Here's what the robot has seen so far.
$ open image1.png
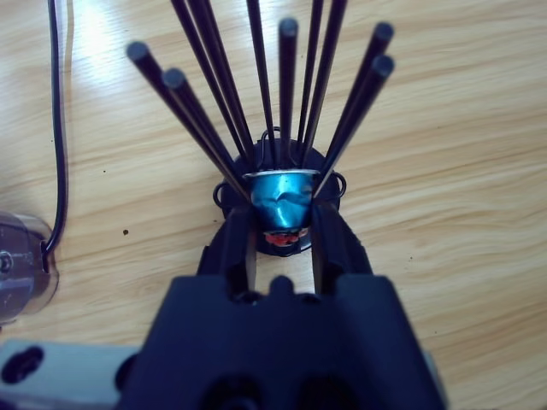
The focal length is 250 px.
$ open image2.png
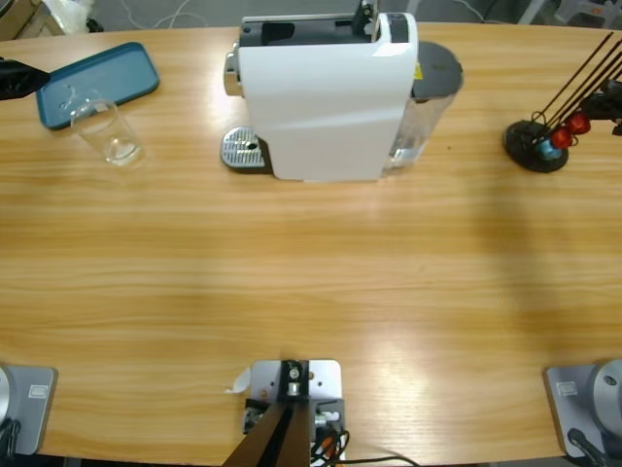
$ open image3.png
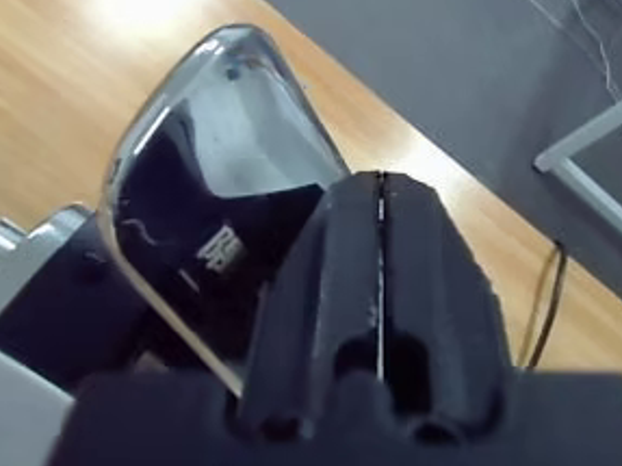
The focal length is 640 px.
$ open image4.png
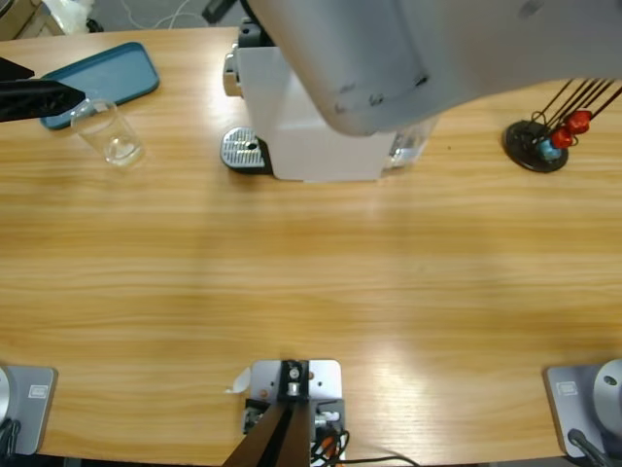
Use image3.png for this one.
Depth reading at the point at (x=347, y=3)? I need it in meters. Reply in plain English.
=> The photo places the point at (x=347, y=3) at a depth of 1.786 m.
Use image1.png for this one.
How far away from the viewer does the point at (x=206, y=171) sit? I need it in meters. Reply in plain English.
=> The photo places the point at (x=206, y=171) at a depth of 0.244 m.
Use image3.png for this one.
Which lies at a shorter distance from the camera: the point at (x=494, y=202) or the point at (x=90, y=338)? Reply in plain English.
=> Of the point at (x=494, y=202) and the point at (x=90, y=338), the shallower in depth is the point at (x=90, y=338).
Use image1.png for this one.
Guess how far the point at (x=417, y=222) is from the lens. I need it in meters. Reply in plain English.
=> Relative to the camera, the point at (x=417, y=222) sits at a depth of 0.237 m.
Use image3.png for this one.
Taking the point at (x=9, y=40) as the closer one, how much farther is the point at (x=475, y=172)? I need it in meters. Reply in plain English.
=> The depth of the point at (x=475, y=172) minus the depth of the point at (x=9, y=40) comes out to 1.348 m.
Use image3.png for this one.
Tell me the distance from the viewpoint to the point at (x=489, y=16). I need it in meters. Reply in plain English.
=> Seen from the camera, the point at (x=489, y=16) lies at a depth of 2.092 m.
